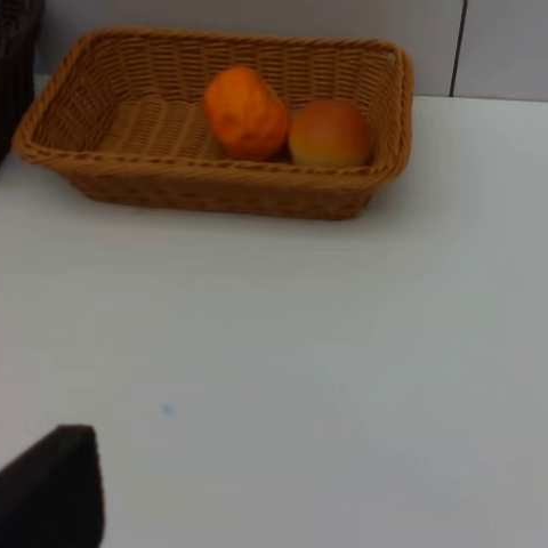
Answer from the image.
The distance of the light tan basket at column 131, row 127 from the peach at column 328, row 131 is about 18.4 centimetres.
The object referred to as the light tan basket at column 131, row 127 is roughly 27.5 centimetres long.
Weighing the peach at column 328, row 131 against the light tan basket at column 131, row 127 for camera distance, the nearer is the peach.
